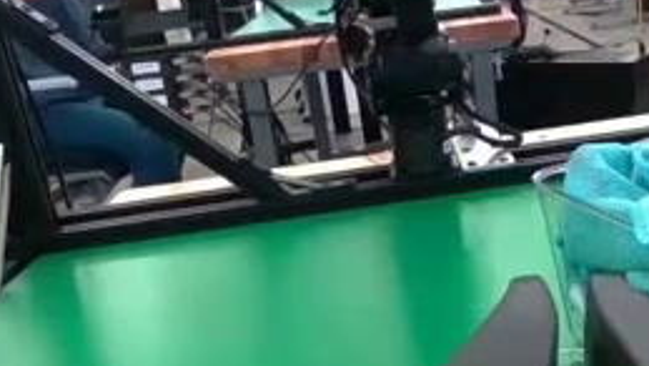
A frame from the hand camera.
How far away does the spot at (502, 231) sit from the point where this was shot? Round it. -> 67 cm
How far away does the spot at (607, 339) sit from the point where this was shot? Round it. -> 9 cm
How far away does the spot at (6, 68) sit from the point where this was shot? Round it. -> 79 cm
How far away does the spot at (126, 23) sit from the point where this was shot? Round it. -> 253 cm
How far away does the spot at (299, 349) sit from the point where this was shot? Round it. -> 54 cm
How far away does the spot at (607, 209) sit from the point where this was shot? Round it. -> 39 cm
